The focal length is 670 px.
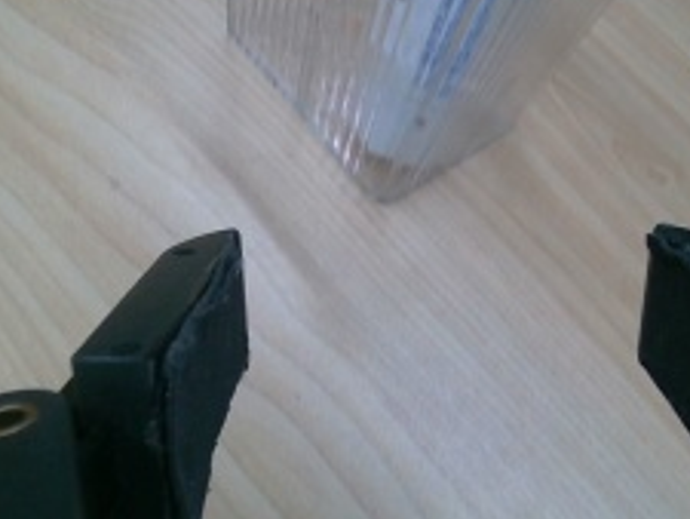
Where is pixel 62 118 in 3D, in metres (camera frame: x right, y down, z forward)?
(-0.095, -0.048, 0.230)

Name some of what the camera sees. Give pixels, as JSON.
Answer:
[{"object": "clear holder", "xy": [433, 26]}]

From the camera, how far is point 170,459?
2.74 inches

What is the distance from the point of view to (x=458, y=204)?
24.7 cm

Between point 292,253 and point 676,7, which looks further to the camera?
point 676,7

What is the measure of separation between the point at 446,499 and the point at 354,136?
11.8 cm

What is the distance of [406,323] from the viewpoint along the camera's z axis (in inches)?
8.73

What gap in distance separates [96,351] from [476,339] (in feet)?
0.564

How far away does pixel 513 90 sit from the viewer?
218 millimetres

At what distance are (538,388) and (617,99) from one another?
147 millimetres

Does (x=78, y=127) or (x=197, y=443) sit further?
(x=78, y=127)

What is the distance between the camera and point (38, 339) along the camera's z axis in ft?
0.648

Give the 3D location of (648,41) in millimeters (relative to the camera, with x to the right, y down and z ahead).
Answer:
(150, -108, 314)

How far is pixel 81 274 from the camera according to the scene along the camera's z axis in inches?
8.18

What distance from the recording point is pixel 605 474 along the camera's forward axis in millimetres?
212

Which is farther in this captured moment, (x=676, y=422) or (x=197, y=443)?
(x=676, y=422)

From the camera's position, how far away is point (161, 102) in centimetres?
24.1

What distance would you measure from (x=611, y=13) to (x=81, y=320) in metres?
0.278
